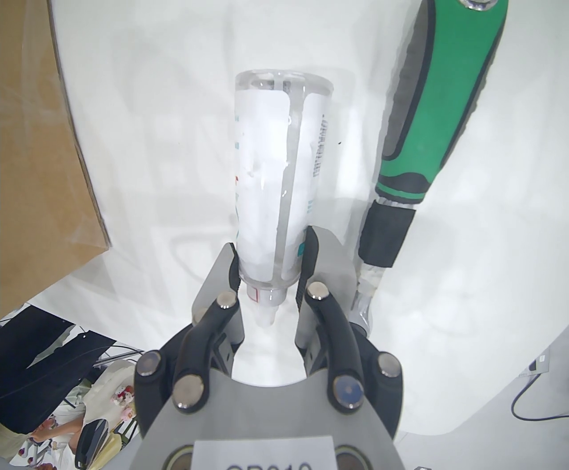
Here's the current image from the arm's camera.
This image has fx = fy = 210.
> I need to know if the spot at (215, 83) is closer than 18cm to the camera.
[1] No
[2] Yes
2
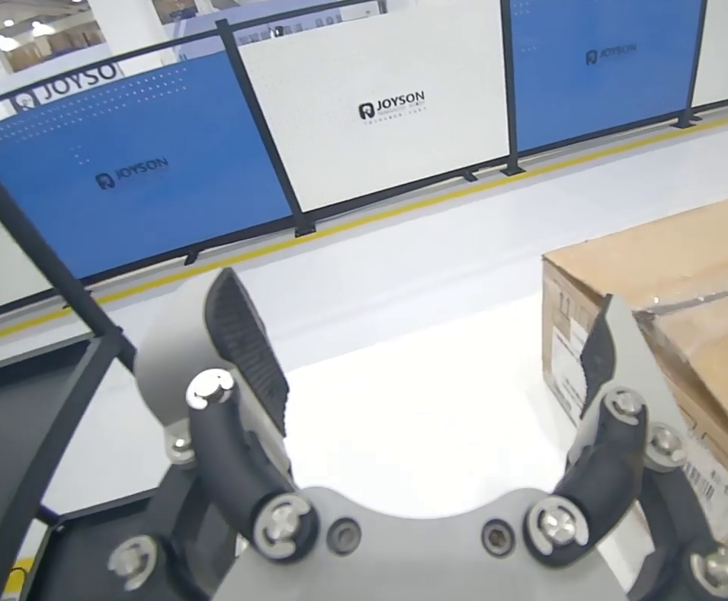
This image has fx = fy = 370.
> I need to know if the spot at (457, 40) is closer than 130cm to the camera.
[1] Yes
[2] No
2
